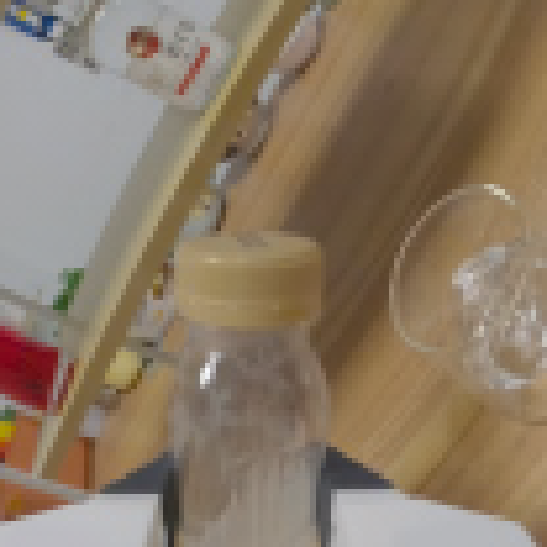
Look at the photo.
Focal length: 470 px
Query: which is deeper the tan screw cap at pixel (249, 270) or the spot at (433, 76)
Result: The spot at (433, 76)
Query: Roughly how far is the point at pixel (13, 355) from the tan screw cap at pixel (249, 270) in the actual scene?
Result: Roughly 18.8 cm
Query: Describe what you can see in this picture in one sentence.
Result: A clear bottle with a tan cap sits between the gripper's jaws, with a clear rounded object on a wood-grain surface to the right and a wood-edged shelf or tabletop holding various items to the left.
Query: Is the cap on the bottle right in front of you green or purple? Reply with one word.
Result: Tan
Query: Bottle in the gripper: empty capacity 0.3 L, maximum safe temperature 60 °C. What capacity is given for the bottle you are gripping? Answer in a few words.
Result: 0.3 L
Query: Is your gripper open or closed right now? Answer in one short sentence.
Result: It is closed around a bottle, so the jaws are kept apart by it.
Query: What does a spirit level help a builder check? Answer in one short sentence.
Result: It shows whether a surface is level or plumb.
